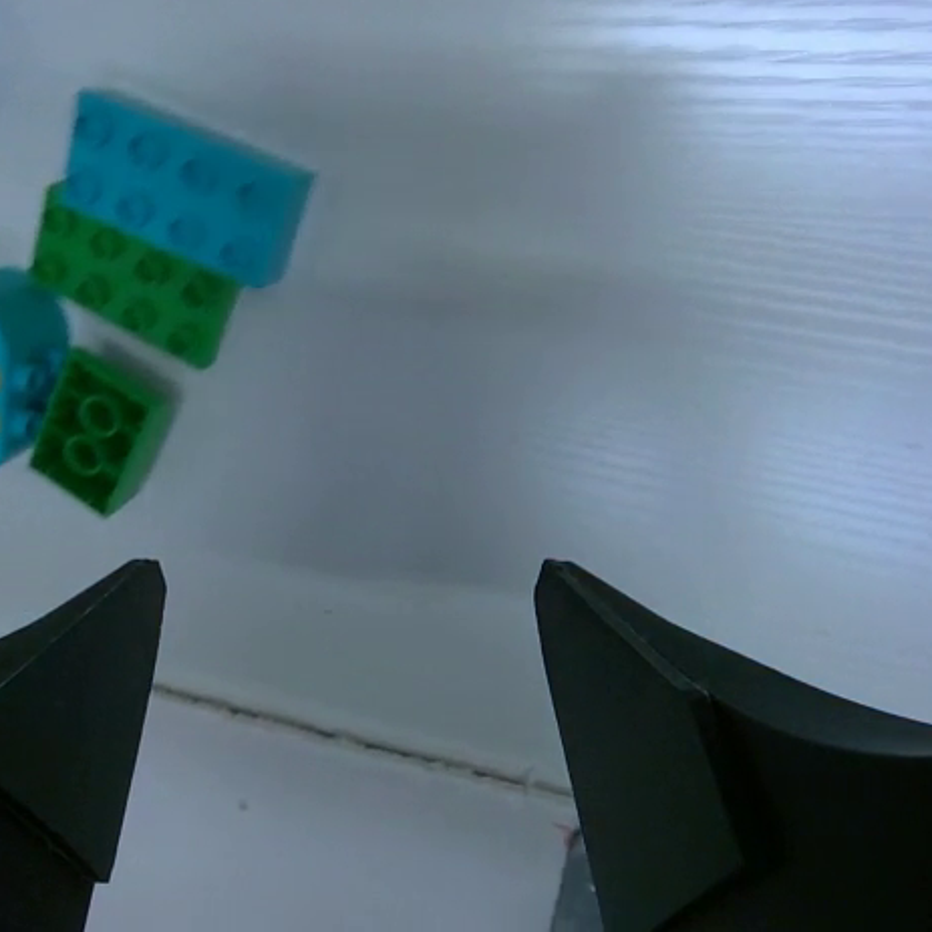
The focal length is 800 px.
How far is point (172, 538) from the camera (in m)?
0.278
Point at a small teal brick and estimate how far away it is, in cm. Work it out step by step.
Location: (216, 202)
Opposite edges: (72, 142), (295, 235)
Apparent span = sqrt((295 - 72)^2 + (235 - 142)^2) = 242 px
Physical span: about 6.5 cm
Depth = focal length * physical span / apparent span = 800 * 6.5 / 242 = 21.5 cm
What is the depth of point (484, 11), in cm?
18.7
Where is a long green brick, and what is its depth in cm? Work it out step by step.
Location: (143, 288)
Opposite edges: (40, 227), (224, 331)
Apparent span = sqrt((224 - 40)^2 + (331 - 227)^2) = 211 px
Physical span: about 6.2 cm
Depth = focal length * physical span / apparent span = 800 * 6.2 / 211 = 23.5 cm
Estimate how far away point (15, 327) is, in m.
0.234
